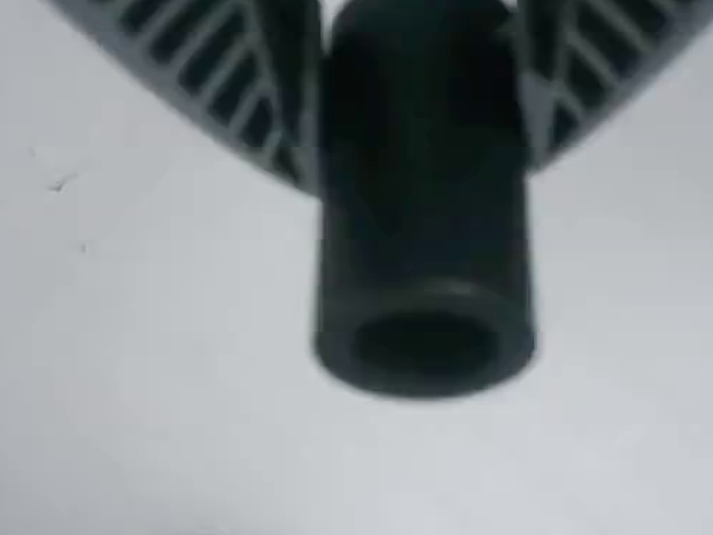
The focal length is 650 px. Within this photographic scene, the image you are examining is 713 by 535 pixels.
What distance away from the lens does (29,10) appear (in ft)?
0.755

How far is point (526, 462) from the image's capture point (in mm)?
277

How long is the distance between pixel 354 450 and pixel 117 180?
0.143m

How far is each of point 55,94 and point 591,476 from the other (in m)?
0.260

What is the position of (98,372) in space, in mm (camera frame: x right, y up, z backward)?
(-102, -42, -259)

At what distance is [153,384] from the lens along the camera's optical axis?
262 millimetres

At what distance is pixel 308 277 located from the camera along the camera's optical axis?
0.257 m

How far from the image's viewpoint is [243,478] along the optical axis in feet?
0.897

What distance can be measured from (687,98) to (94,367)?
0.249 m

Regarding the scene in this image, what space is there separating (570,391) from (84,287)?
199 mm

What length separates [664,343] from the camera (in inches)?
10.54

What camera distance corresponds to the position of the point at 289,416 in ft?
0.881

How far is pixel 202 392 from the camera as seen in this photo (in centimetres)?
26.4

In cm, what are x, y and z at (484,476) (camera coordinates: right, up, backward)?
(5.4, -8.8, -27.7)

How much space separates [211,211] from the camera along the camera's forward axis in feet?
0.816

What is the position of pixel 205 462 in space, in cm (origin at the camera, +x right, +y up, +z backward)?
(-6.3, -8.1, -27.1)

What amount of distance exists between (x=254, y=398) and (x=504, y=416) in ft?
0.339

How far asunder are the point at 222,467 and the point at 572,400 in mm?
147
